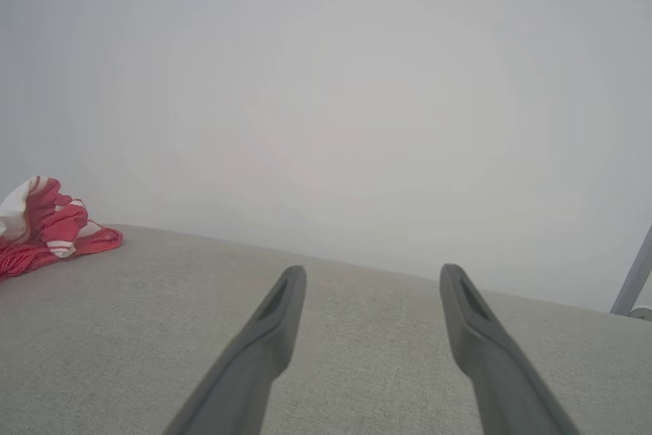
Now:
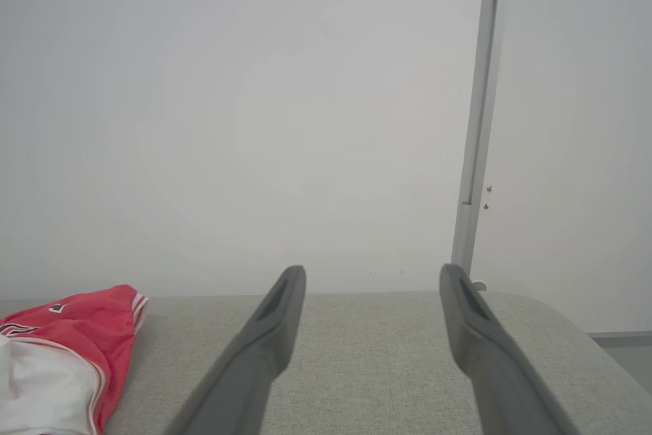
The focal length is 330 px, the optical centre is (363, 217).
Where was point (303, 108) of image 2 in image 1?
[487, 78]
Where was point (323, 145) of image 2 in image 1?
[501, 123]
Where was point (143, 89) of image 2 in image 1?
[324, 46]
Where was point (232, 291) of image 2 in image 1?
[369, 260]
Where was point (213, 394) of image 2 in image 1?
on the gripper
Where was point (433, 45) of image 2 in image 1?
out of view
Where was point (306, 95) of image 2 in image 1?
[494, 64]
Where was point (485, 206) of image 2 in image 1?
out of view
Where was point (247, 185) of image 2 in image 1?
[407, 156]
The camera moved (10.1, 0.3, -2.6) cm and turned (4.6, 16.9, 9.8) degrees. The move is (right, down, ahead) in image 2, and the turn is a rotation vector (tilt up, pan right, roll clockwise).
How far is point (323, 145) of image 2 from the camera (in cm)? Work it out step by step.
Same point in image 1: (501, 123)
Lens distortion: small
Corrected for the turn = (501, 123) rotated by (-4.6, -16.9, -9.8) degrees = (381, 144)
Disparity in x = 381 - 323 = 58 px
Pixels from centre = 381 - 363 = 18 px
Depth = (focal length · move right - pixels from centre · move ahead) / disparity = (330 · 10.1 - 18 · (-2.6)) / 58 = (3333 - (-46.8)) / 58 = 3379.8 / 58 = 58.3 cm
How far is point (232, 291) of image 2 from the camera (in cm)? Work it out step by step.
Same point in image 1: (369, 260)
Lens distortion: small
Corrected for the turn = (369, 260) rotated by (-4.6, -16.9, -9.8) degrees = (279, 296)
Disparity in x = 279 - 232 = 47 px
Pixels from centre = 279 - 363 = -84 px
Depth = (focal length · move right - pixels from centre · move ahead) / disparity = (330 · 10.1 - (-84) · (-2.6)) / 47 = (3333 - 218.4) / 47 = 3114.6 / 47 = 66.3 cm
